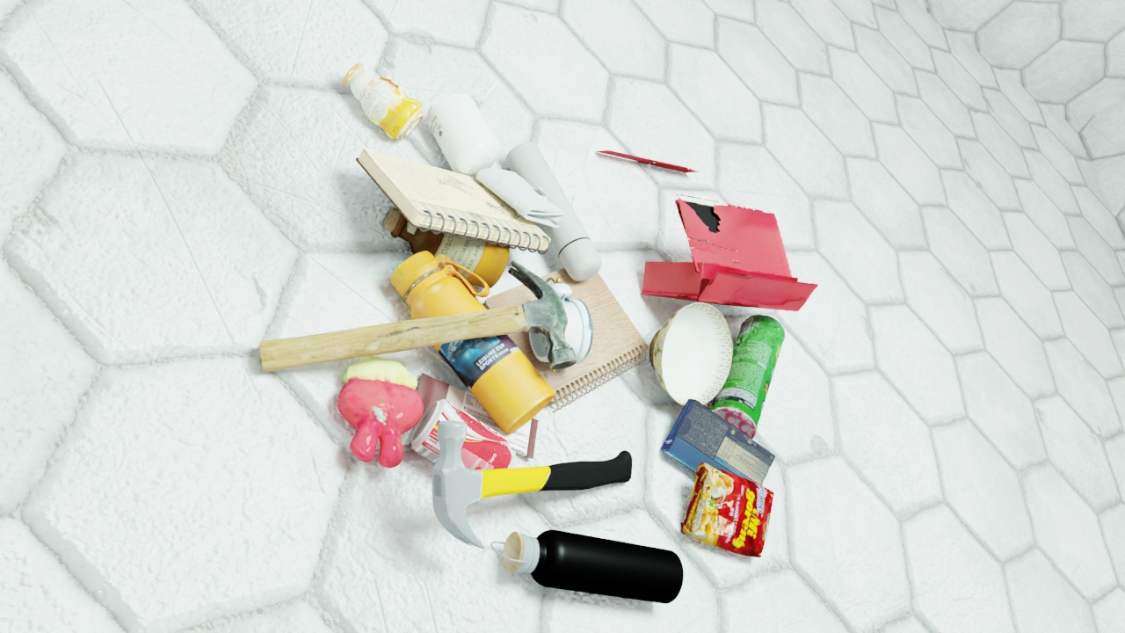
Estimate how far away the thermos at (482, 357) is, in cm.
95.1
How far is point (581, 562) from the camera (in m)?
0.868
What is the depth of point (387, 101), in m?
1.051
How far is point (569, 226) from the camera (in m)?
1.123
